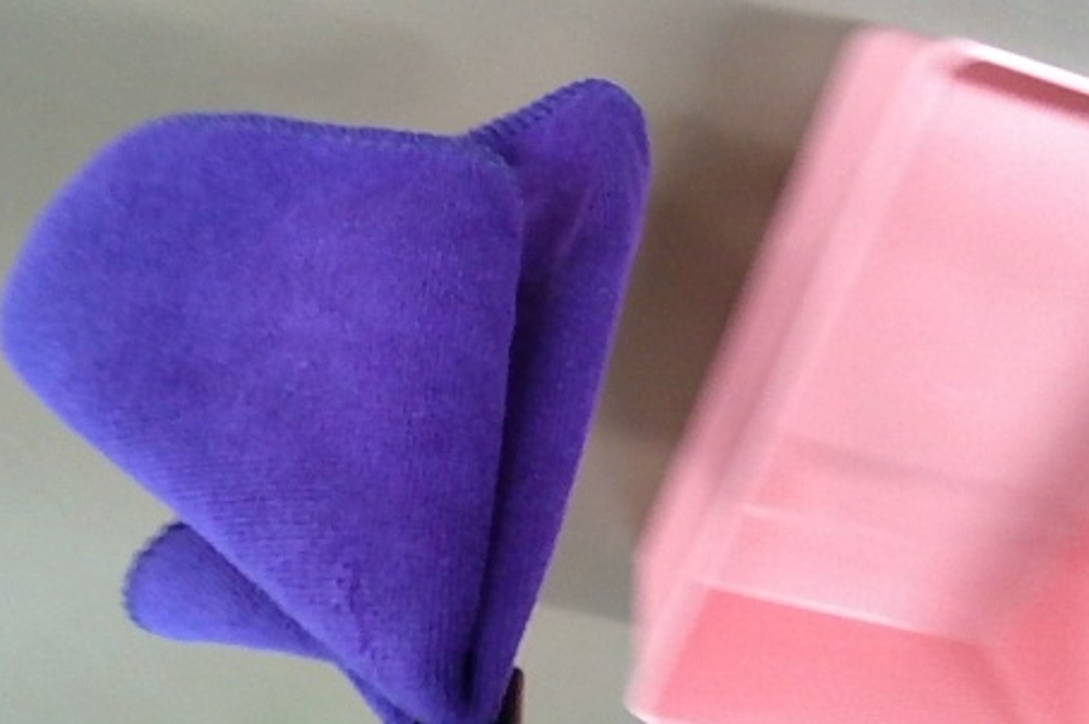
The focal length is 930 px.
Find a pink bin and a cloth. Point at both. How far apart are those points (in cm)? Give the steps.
Pink bin: at (979, 507), depth ≈ 49.4 cm
Cloth: at (329, 334), depth ≈ 14.5 cm
Gap in the image plane ≈ 27.8 cm
Depth gap = 49.4 - 14.5 = 34.9 cm
Total distance = sqrt(gap in the image plane^2 + depth gap^2) = sqrt(27.8^2 + 34.9^2) = 44.6 cm
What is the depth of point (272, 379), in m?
0.145
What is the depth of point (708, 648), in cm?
48.4
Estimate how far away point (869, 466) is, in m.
0.481
